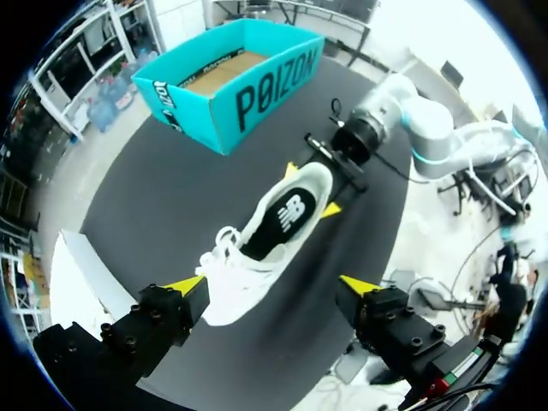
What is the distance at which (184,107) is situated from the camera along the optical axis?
0.243 metres

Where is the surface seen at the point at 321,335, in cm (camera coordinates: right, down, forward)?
(8.9, 23.7, 27.5)

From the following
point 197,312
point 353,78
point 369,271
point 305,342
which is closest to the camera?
point 197,312

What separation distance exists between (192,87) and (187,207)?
14.19 inches

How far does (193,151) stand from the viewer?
34.9 centimetres

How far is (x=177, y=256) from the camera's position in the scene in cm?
29.4

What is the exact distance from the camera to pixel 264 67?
239 millimetres

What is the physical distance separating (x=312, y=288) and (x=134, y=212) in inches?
15.44

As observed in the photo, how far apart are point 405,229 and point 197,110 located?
4.869 feet

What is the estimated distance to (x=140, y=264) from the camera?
281 millimetres

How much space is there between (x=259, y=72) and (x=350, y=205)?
30.4 centimetres

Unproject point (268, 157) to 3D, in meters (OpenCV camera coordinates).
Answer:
(-0.013, -0.106, 0.356)

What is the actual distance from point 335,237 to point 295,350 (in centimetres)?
23.3

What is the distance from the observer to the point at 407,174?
38.2 centimetres

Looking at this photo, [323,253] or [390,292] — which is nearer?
[390,292]

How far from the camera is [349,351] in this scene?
30.51 inches

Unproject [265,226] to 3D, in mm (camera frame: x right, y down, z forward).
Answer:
(-15, 25, 283)

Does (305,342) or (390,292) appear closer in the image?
(390,292)

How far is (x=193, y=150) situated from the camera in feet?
1.149

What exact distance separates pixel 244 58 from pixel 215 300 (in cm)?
67.4

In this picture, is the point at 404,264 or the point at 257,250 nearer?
the point at 257,250

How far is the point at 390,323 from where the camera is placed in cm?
5.2

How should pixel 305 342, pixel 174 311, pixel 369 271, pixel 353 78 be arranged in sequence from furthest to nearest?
1. pixel 353 78
2. pixel 369 271
3. pixel 305 342
4. pixel 174 311
